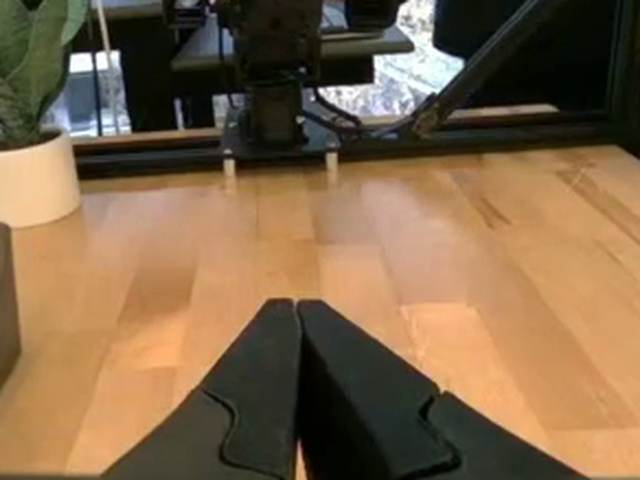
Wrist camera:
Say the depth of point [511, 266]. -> 533 mm
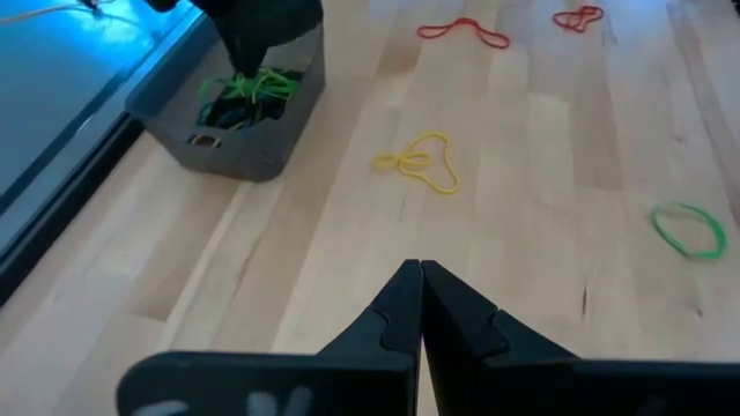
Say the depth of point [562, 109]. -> 430 mm
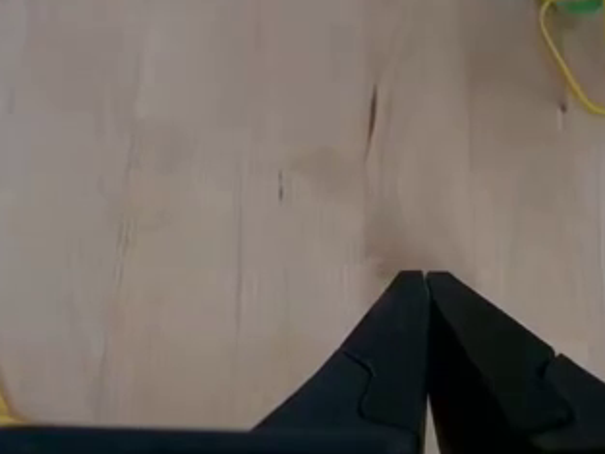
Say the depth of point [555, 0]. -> 286 mm
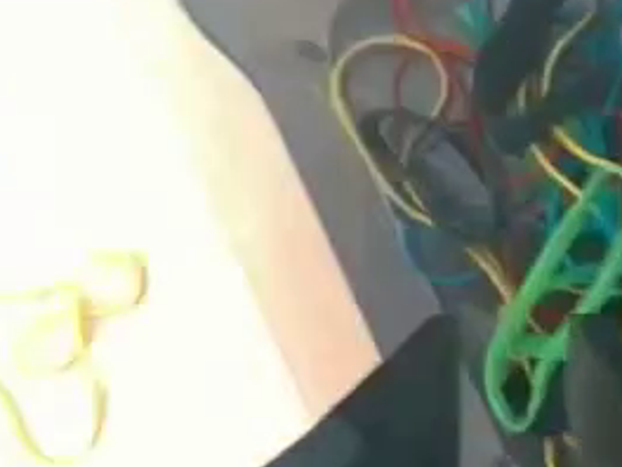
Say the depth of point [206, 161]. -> 269 mm
